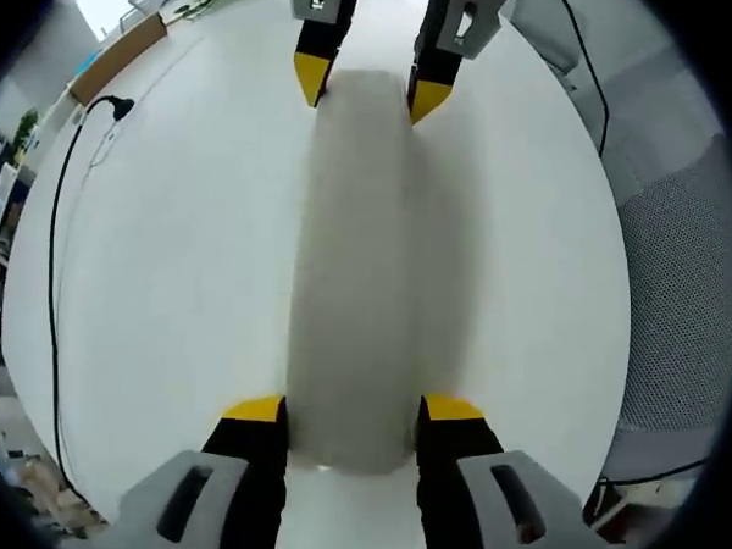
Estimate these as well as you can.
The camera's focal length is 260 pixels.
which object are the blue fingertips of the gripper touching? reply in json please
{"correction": "the fingertips are yellow, not blue", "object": "a long pale grey block-like thing"}
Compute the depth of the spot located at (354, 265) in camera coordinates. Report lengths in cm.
9.6
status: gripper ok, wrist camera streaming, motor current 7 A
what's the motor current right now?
7 A
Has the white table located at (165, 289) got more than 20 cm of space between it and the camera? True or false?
false
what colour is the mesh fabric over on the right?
grey
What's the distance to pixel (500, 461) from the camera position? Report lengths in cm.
5.2
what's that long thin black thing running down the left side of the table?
a power cable with a plug
